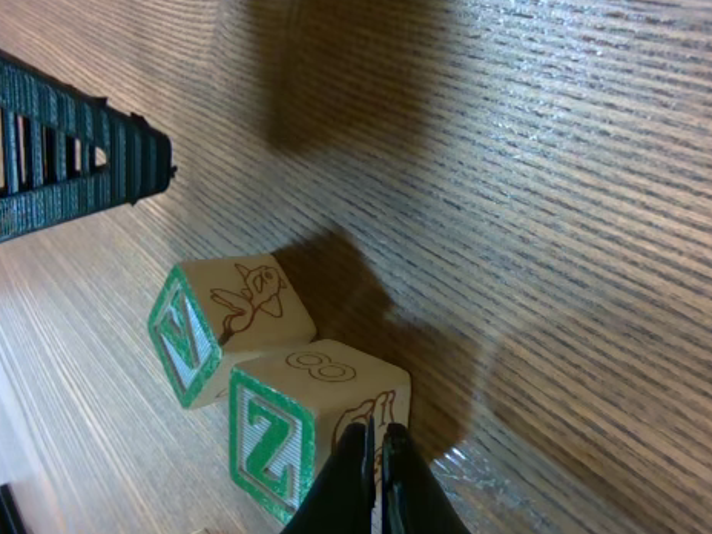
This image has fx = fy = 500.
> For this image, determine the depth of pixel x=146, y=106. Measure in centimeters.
19.2 centimeters
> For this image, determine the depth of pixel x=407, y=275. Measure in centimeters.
11.5 centimeters
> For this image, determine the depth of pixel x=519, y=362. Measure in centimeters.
9.8 centimeters
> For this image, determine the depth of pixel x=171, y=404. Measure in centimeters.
20.4 centimeters
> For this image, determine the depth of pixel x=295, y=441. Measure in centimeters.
10.1 centimeters
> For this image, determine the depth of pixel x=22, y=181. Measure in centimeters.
11.8 centimeters
